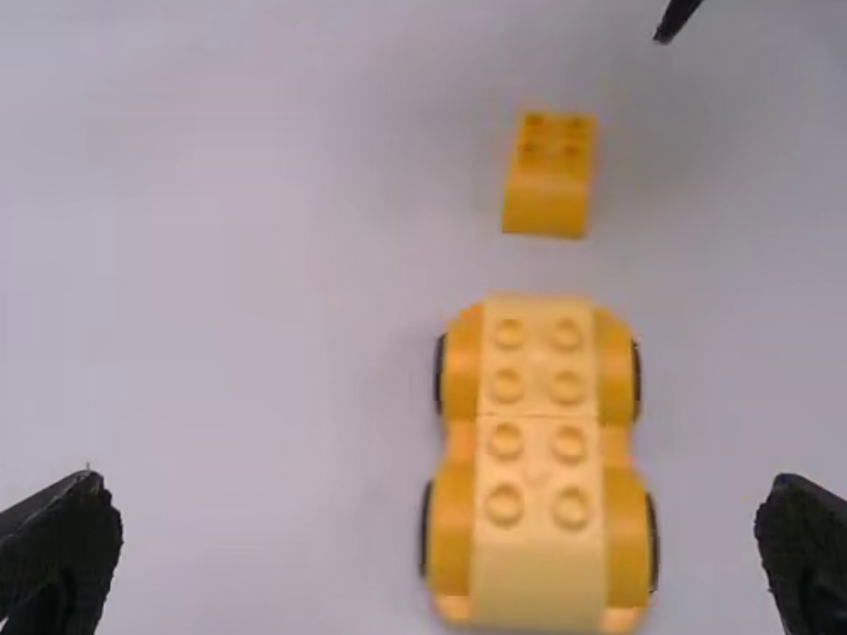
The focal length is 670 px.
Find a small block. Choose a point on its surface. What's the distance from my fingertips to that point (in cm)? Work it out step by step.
Where the fingertips would meet: pixel (433, 511), depth ≈ 9.5 cm
Small block: pixel (549, 180), depth ≈ 24.6 cm
Forward = object depth − fingertip depth = 24.6 − 9.5 = 15.1 cm
Right of the fingertips ≈ 4.3 cm
Down from the fingertips ≈ -6.8 cm
Distance = √(forward² + right² + down²) = √(15.1² + 4.3² + (-6.8)²) = 17.1 cm
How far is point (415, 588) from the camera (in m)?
0.19
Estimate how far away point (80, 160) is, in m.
0.31
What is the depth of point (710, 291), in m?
0.24
